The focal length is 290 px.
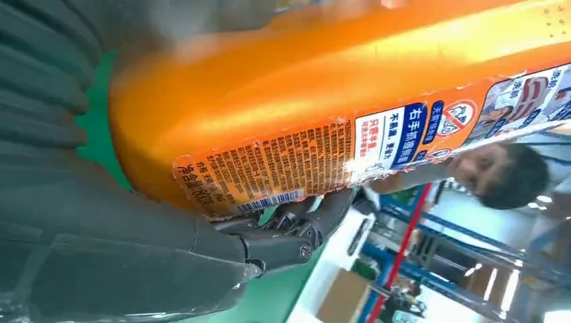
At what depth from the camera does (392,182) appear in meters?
1.06

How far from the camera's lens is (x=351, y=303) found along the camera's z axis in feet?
3.69

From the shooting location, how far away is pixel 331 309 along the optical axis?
44.85 inches

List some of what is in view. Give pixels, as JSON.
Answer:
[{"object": "bottle", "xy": [324, 88]}]
